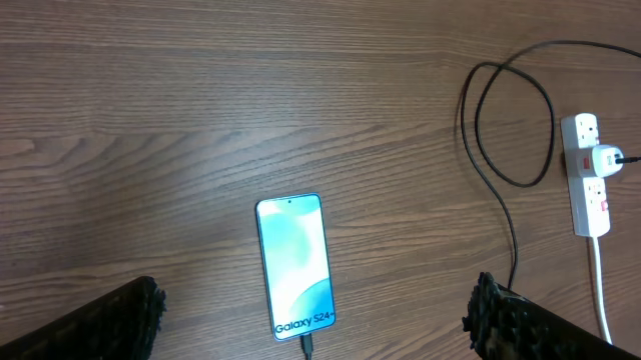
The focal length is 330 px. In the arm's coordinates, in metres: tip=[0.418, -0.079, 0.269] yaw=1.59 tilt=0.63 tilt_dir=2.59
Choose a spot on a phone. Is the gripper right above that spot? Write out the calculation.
Phone: pixel (290, 215)
Spot straight below the gripper: (226, 226)
Offset right in the picture ≈ 0.069 m
Offset up in the picture ≈ 0.012 m
Picture right, in the arm's axes = (cos(yaw), sin(yaw)) = (cos(1.59), sin(1.59)) = (-0.019, 1.000)
Picture up, in the arm's axes = (-sin(yaw), cos(yaw)) = (-1.000, -0.019)
Move = offset right × picture right + offset up × picture up = 0.069 × (-0.019, 1.000) + 0.012 × (-1.000, -0.019) = (-0.013, 0.069) m
Target = tip + move = (0.418, -0.079) + (-0.013, 0.069) = (0.405, -0.010) m
Length of the move = √((-0.013)² + 0.069²) = 0.070 m
Lined up (within 0.02 m)? 0.070 ≥ 0.02, so no
